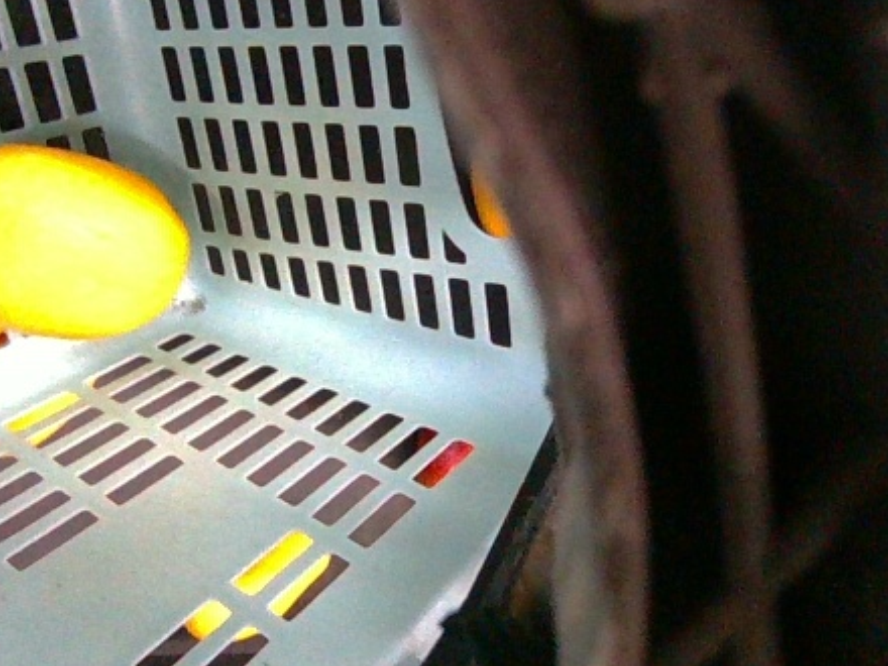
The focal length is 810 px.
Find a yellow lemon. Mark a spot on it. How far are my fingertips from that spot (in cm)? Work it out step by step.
Where the fingertips would meet: pixel (610, 416), depth: about 10.2 cm
Yellow lemon: pixel (47, 239), depth: about 25.1 cm
Ahead = object depth - fingertip depth = 25.1 - 10.2 = 14.9 cm
Right of the fingertips: about -16.3 cm
Down from the fingertips: about -2.4 cm
Total distance = sqrt(ahead^2 + right^2 + down^2) = sqrt(14.9^2 + (-16.3)^2 + (-2.4)^2) = 22.2 cm
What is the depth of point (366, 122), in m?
0.269
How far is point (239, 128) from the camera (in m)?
0.294
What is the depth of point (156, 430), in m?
0.275
